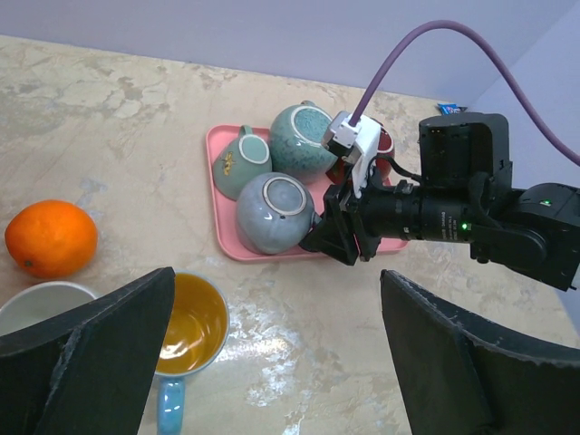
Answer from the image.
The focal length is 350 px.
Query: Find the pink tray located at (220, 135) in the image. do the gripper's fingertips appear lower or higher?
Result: Lower.
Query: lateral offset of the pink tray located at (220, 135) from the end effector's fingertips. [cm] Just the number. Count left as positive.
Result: +10.3
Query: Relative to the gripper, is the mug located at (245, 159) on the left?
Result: Yes.
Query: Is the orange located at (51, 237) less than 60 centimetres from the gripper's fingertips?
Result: Yes.
